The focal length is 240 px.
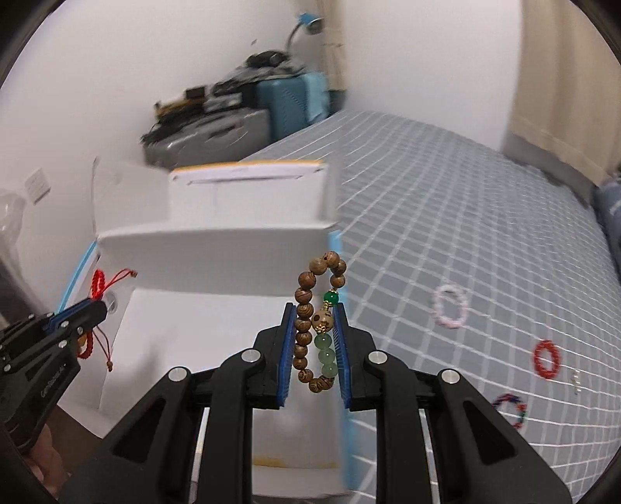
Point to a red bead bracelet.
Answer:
[547,359]

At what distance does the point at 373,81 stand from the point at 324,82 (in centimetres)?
24.9

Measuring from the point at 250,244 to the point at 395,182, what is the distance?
49.9 centimetres

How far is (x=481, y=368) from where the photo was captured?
237mm

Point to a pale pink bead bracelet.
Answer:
(450, 306)

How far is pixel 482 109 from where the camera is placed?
0.732 meters

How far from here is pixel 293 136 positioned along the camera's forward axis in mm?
843

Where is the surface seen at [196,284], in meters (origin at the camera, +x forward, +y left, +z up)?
(0.307, 0.172, -0.045)

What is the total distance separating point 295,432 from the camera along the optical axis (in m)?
0.198

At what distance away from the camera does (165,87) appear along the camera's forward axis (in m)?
0.589

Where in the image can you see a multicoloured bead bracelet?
(510, 409)

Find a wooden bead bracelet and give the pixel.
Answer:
(311, 310)

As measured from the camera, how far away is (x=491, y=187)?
64.3cm

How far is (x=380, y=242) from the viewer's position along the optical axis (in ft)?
1.386

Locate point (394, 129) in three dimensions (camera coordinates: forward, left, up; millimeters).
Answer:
(889, -331, 529)

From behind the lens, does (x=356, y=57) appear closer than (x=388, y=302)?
No

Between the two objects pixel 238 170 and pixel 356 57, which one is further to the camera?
pixel 356 57

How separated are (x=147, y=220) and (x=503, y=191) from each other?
1.015 metres

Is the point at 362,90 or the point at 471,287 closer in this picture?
the point at 471,287

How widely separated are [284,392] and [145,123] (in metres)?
0.966

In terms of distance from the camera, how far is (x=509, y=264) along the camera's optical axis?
389 mm
